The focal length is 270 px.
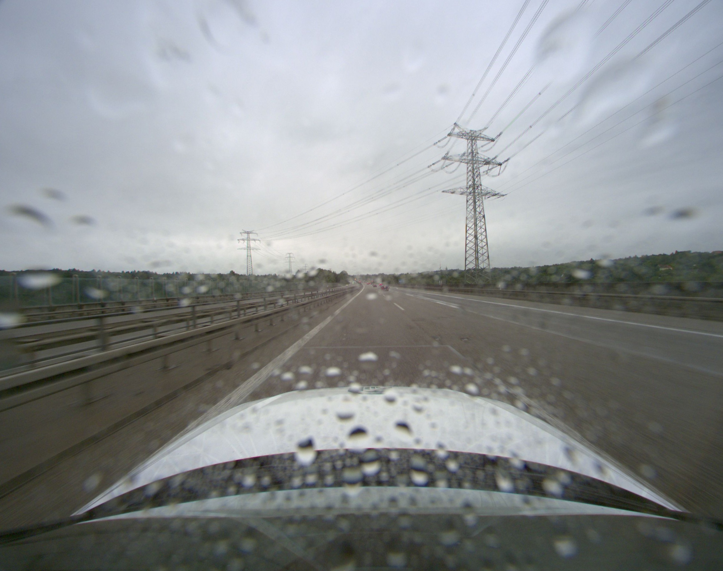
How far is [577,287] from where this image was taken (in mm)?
20096

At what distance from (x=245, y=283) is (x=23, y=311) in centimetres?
3570

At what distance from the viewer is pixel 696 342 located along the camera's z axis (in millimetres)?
6529

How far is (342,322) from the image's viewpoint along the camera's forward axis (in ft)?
37.0

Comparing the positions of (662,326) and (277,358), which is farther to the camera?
(662,326)

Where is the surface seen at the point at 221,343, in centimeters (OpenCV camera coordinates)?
(-373, 152, 694)

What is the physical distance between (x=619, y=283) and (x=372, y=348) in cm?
1864

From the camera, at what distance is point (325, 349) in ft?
20.9

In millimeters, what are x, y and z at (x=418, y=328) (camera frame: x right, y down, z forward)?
(1817, 1512, 9410)

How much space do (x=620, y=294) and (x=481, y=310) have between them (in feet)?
31.1

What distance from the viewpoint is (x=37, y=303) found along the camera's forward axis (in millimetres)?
20544

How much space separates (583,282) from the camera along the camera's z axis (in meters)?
19.5

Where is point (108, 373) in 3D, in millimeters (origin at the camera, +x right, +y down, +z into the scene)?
(-3290, 1127, 3455)

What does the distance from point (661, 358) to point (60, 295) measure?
3509 cm

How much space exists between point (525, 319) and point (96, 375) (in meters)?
12.5

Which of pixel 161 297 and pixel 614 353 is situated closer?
pixel 614 353

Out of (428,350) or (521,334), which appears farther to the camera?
(521,334)

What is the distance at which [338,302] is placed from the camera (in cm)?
2366

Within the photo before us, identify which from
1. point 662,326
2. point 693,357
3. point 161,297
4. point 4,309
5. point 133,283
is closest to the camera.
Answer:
point 693,357

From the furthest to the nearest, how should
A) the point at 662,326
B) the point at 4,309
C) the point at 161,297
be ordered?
the point at 161,297, the point at 4,309, the point at 662,326

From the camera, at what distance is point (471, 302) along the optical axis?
21782 mm

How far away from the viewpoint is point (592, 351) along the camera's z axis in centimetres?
595

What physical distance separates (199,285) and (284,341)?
3936 cm
